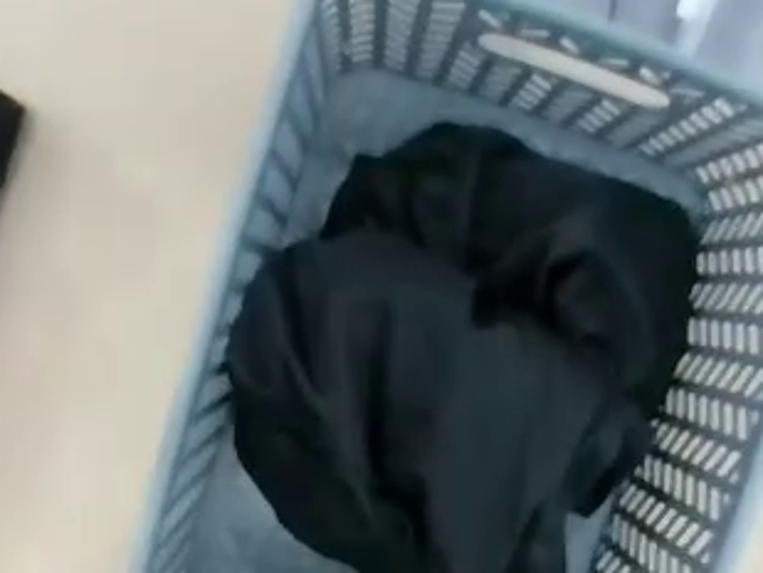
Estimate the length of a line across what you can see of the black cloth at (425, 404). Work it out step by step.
Real span ≈ 20.3 cm
Edges: (336, 557), (567, 165)
Apparent span = sqrt((567 - 336)^2 + (557 - 165)^2) = 455 px
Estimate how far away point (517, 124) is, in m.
0.428
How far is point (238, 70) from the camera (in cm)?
42.4
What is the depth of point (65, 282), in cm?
43.3
